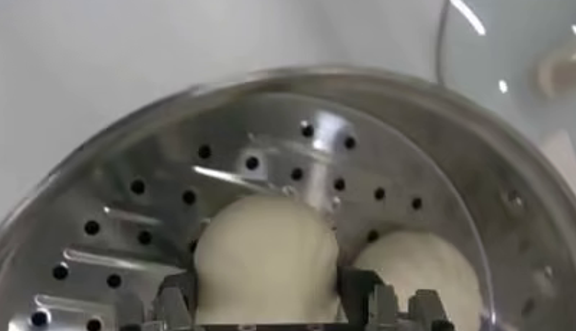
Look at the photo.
how far apart the surface at (84, 134) and the surface at (52, 124)
Answer: about 23 millimeters
depth of the surface at (101, 74)
Answer: about 346 millimeters
What's the range from the camera to the surface at (68, 95)?
Answer: about 338 millimeters
Distance of the surface at (78, 115) from the lens?
Answer: about 342 millimeters
the surface at (84, 134) further than 600 millimeters from cam
Answer yes or no.
Answer: no
For this image, is the camera closer to the surface at (307, 9) or not, when compared with the surface at (52, 124)? Answer yes or no.
Answer: no
Work out how far the surface at (569, 193) is from the camera's viewpoint.
Answer: about 210 millimeters
